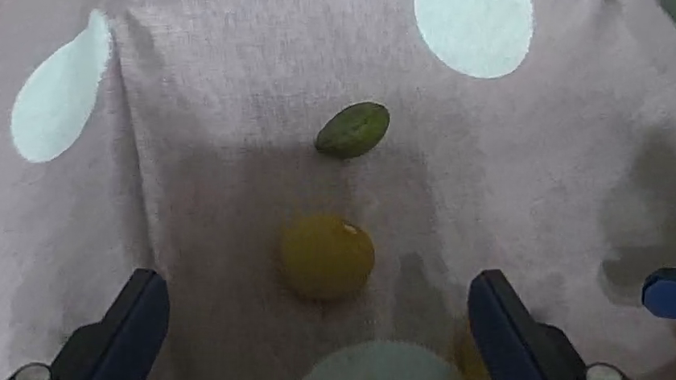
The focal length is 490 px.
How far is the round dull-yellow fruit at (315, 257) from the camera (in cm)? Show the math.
Real size ~ 2.9 cm
Edges: (280, 257), (374, 257)
Apparent size = 374 - 280 = 94 px
Distance = focal length * real size / apparent size = 490 * 2.9 / 94 = 15.1 cm
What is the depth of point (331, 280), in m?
0.14
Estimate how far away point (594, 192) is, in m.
0.19
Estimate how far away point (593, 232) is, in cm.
17.7
